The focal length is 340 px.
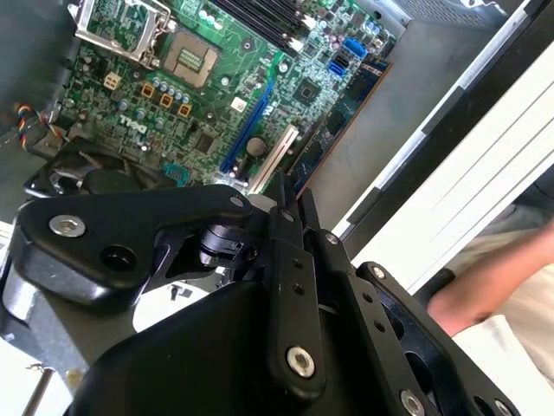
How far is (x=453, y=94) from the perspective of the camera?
202 millimetres

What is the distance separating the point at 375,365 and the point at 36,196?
231 millimetres

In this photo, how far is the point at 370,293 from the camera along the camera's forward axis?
0.09 m

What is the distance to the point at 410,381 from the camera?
0.225ft

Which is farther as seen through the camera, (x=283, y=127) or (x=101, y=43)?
(x=283, y=127)

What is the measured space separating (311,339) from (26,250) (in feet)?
0.19

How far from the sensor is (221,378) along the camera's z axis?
6.1cm

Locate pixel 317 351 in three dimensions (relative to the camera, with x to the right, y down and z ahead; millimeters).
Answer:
(8, 28, 67)

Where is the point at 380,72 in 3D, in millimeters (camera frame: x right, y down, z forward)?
(41, -53, 135)

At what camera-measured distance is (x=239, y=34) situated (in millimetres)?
307

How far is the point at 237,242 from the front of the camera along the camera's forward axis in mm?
110

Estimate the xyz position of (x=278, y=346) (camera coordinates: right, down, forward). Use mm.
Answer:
(0, 26, 63)

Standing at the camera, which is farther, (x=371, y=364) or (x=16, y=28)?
(x=16, y=28)

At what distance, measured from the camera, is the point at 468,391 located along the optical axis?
0.08m

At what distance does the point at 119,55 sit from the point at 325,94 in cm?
19.5

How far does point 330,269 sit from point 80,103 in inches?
12.63

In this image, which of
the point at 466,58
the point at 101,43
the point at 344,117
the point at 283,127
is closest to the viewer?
the point at 344,117

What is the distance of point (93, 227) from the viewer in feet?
0.24

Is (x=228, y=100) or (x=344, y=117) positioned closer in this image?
(x=344, y=117)

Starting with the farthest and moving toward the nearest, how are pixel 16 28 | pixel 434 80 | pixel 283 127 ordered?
pixel 283 127 → pixel 434 80 → pixel 16 28

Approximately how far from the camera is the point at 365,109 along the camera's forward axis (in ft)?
1.08

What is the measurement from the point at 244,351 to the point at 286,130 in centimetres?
30.4

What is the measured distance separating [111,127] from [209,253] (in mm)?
289
